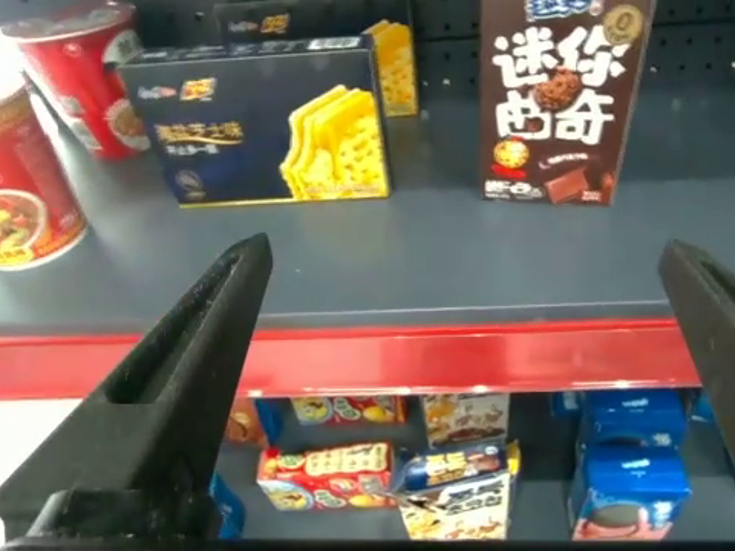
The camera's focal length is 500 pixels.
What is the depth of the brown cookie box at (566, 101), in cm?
29.0
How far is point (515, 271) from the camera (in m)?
0.289
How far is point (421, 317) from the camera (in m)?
0.270
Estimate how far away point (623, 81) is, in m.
0.283
